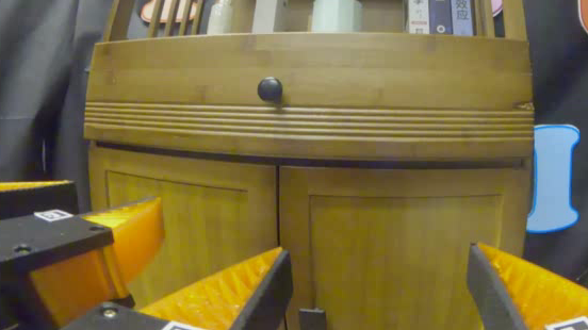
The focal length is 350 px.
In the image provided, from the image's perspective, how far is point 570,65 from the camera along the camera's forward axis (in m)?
0.56

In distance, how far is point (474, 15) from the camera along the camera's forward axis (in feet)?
1.40

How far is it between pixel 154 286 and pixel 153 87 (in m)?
0.30

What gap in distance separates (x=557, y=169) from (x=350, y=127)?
550mm

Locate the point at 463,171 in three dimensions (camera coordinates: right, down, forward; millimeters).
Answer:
(175, 13, 325)

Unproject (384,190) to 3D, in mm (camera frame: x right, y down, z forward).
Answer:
(93, 31, 349)

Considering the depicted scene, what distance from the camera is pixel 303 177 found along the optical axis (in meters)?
0.37

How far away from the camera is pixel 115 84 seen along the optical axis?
1.266 feet

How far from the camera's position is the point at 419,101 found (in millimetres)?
319

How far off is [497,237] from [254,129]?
0.30 meters

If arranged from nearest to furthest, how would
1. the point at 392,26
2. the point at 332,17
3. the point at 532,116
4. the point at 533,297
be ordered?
the point at 533,297 < the point at 532,116 < the point at 332,17 < the point at 392,26

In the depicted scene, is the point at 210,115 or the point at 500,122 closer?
the point at 500,122

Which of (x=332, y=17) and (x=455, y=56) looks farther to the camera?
(x=332, y=17)

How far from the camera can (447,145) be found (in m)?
0.31

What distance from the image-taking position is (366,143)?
335mm

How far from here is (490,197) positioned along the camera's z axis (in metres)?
0.32

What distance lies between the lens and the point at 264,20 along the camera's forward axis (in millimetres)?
584

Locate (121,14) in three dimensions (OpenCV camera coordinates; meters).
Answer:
(-0.290, -0.244, 0.443)

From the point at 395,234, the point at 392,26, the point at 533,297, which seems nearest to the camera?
the point at 533,297

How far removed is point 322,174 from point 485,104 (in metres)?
0.19

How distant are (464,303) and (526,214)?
0.476 ft

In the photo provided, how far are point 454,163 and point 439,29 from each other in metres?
0.27
